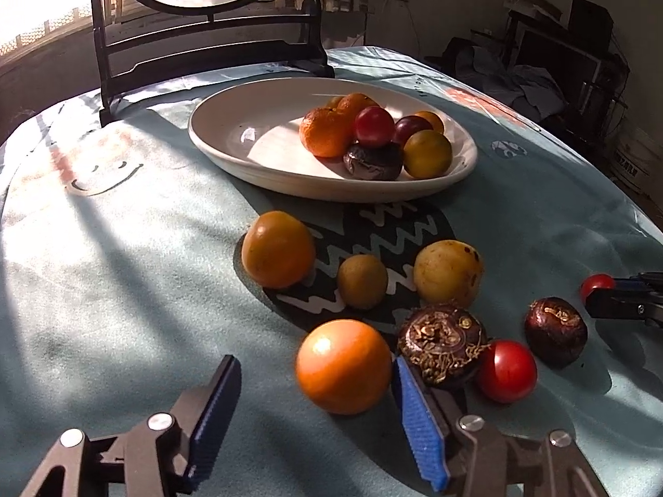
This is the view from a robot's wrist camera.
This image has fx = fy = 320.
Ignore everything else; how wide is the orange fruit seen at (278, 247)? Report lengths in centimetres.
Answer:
3.7 centimetres.
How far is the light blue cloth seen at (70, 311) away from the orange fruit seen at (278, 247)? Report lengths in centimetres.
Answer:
13.0 centimetres.
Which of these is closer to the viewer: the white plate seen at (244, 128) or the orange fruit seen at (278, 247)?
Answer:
The orange fruit.
